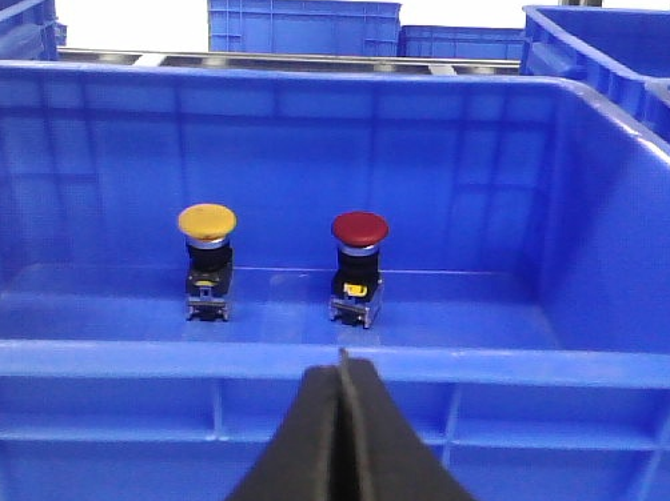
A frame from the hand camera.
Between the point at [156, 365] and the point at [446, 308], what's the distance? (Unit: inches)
13.4 inches.

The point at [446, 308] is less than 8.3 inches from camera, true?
Nope.

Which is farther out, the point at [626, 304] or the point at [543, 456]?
The point at [626, 304].

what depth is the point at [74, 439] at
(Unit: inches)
7.6 inches.

